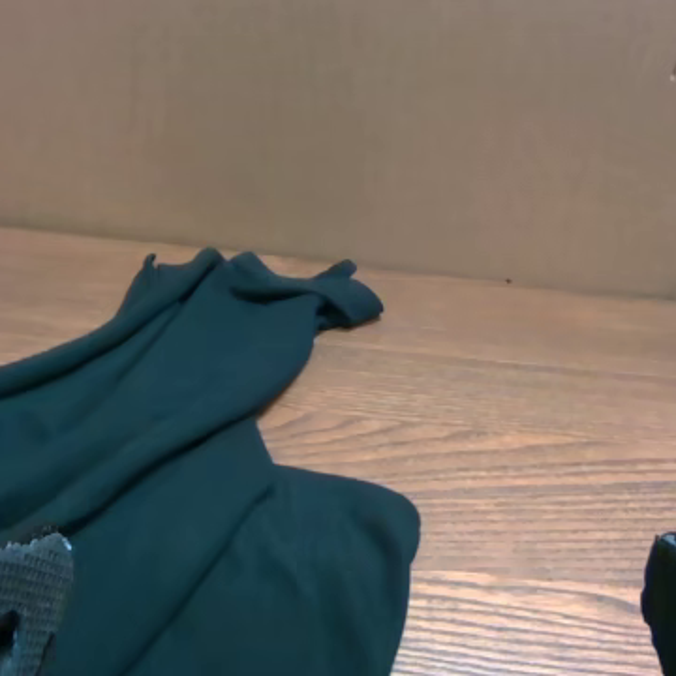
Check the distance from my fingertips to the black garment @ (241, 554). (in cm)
21.1
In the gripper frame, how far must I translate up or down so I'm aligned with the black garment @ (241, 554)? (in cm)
down by 14.5
